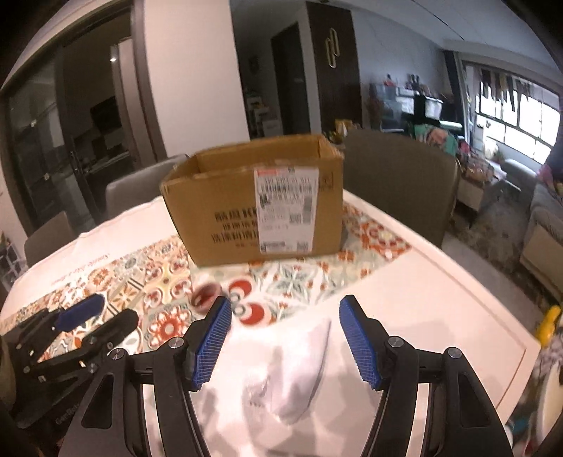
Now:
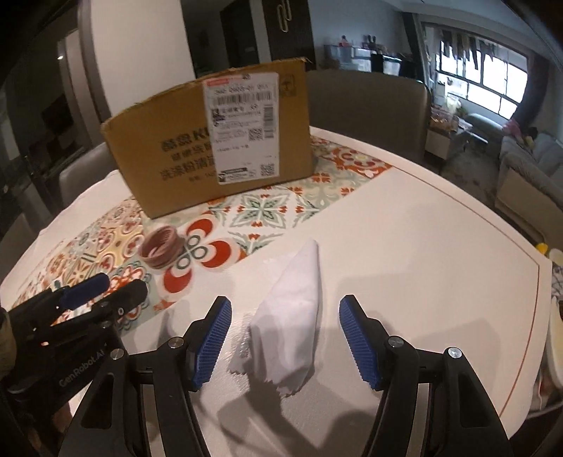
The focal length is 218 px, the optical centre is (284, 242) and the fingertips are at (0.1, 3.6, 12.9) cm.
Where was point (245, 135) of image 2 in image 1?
[286, 218]
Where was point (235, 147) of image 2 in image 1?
[277, 227]
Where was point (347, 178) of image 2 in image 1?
[368, 258]
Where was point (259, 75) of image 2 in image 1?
[302, 169]
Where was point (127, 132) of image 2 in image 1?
[185, 198]
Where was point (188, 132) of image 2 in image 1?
[239, 209]
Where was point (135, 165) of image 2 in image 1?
[190, 225]
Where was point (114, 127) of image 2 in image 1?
[173, 190]
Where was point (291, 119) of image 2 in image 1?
[327, 209]
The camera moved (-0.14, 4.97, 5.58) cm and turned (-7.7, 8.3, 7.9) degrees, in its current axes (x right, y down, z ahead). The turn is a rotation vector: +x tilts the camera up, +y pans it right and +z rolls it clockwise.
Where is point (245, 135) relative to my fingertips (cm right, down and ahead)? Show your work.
Match in image 1: (286, 218)
Lens distortion: too large to triangulate
Estimated depth ~ 20.6 cm
Right of the camera ~ -4.1 cm
Down from the camera ~ -11.2 cm
From the fingertips = (right, down, depth) - fingertips = (-4.1, -11.2, 20.6) - (0.1, 3.6, 12.9) = (-4.2, -14.8, 7.7) cm
Would the fingertips close on that exact spot? no
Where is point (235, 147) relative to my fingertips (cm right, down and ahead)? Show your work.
Match in image 1: (277, 227)
Lens distortion: too large to triangulate
Estimated depth ~ 21.4 cm
Right of the camera ~ -5.3 cm
Down from the camera ~ -10.2 cm
From the fingertips = (right, down, depth) - fingertips = (-5.3, -10.2, 21.4) - (0.1, 3.6, 12.9) = (-5.4, -13.8, 8.5) cm
Would the fingertips close on that exact spot? no
